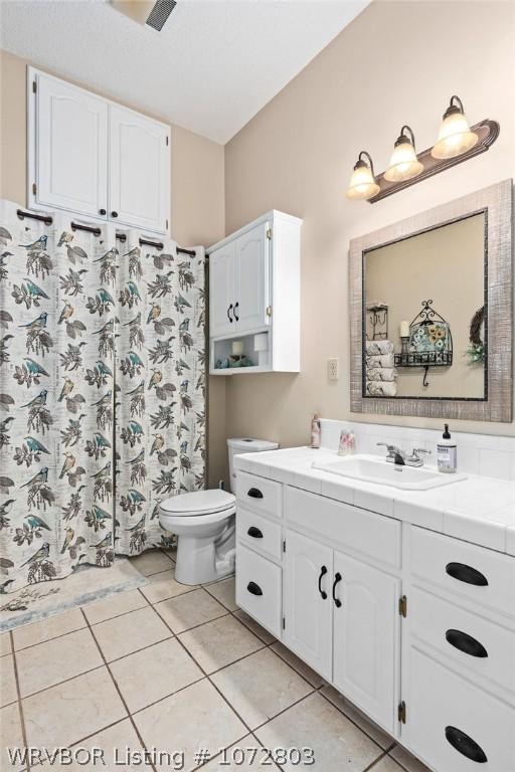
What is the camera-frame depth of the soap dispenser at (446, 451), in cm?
152.3
